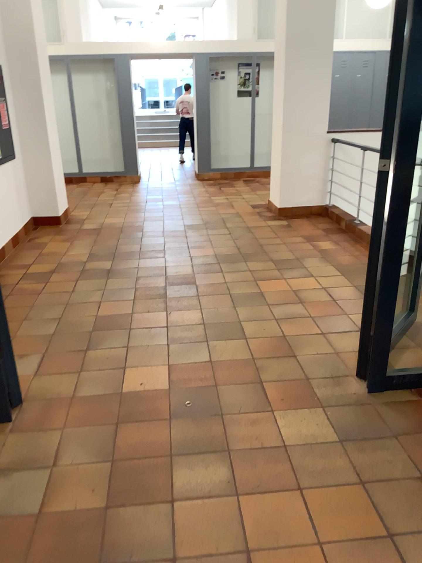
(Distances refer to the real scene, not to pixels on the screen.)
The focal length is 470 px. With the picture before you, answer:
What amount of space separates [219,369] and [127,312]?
1019 millimetres

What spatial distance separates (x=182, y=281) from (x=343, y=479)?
2.33 m

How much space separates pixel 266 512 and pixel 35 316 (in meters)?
2.27

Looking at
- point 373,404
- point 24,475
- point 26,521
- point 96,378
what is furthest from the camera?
point 96,378

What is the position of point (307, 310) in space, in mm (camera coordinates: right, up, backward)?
(706, -251, -3383)

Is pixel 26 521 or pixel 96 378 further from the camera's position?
pixel 96 378

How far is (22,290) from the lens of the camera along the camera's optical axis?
3857 mm

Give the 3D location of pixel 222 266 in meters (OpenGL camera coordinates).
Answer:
(0.11, 0.08, -4.28)

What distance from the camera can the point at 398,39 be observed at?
6.47 ft

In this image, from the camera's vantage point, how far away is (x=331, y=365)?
2.69m

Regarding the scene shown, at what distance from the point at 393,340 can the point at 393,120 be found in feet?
3.47

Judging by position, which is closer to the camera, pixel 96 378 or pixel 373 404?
pixel 373 404

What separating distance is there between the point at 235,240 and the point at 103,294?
5.80ft

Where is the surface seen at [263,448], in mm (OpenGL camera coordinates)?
(237, -765, -2066)

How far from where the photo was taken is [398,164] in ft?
6.79

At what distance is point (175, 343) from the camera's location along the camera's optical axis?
2.96 m

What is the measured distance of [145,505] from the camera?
5.85 feet

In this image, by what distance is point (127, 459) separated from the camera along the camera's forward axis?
201 cm

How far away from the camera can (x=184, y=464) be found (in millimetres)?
1990

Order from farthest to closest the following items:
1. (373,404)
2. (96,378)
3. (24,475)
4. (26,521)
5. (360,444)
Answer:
(96,378)
(373,404)
(360,444)
(24,475)
(26,521)

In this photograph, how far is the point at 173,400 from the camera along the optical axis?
7.90ft

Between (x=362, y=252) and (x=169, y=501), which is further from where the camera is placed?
(x=362, y=252)

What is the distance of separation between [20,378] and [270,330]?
1.56 meters
